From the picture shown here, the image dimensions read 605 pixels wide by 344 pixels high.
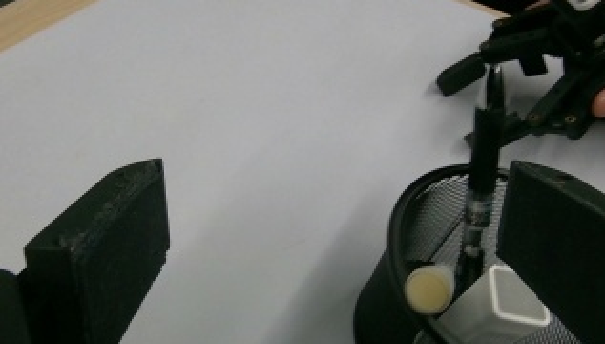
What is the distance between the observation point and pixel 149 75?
0.345 meters

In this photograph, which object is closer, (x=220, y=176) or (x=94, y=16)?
(x=220, y=176)

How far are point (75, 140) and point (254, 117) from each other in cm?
13.3

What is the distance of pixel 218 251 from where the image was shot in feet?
0.844

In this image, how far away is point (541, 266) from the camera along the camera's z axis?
0.087 meters

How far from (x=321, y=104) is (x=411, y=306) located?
21.9 cm

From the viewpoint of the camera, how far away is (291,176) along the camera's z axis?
0.966 feet

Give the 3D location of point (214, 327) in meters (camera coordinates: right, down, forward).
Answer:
(-0.048, 0.085, 0.231)

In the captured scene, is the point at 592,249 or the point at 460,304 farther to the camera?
the point at 460,304

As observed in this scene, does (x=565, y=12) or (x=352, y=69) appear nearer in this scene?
(x=565, y=12)

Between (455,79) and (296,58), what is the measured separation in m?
0.138

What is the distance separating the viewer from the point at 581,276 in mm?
77

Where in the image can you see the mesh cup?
(386, 323)

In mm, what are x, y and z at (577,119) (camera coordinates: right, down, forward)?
(181, -35, 272)

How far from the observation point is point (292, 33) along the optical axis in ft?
1.293

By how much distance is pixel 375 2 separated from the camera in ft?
1.432

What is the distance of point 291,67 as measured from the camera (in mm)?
364

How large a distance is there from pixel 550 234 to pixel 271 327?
0.179 meters
